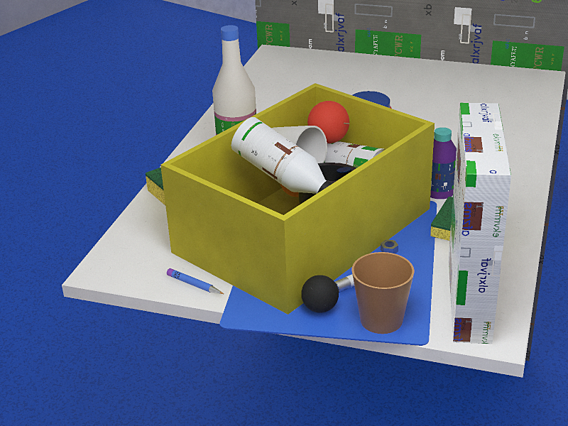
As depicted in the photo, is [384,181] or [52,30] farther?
[52,30]

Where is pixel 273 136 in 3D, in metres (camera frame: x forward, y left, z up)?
(1.473, 0.016, 0.121)

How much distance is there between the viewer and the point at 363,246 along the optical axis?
1518 mm

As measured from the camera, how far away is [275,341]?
8.824ft

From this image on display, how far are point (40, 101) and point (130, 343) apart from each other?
1751mm

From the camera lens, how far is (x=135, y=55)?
4499 mm

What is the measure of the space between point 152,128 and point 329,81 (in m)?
1.846

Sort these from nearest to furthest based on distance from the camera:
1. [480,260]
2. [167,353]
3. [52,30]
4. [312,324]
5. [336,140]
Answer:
[480,260]
[312,324]
[336,140]
[167,353]
[52,30]

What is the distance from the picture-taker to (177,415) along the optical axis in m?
2.454

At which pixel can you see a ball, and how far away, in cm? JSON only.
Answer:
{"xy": [319, 293], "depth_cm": 138.0}

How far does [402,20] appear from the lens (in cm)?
217.1

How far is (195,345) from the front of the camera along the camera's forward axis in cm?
268.8

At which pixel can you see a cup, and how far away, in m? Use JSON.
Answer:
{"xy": [382, 302], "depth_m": 1.325}

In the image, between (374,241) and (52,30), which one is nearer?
(374,241)

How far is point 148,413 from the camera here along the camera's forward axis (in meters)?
2.464

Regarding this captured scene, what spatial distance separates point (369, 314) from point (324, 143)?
1.223 feet

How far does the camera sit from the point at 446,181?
1.661m

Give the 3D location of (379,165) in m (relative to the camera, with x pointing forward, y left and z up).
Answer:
(1.469, -0.150, 0.074)

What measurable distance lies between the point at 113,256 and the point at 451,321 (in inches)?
22.38
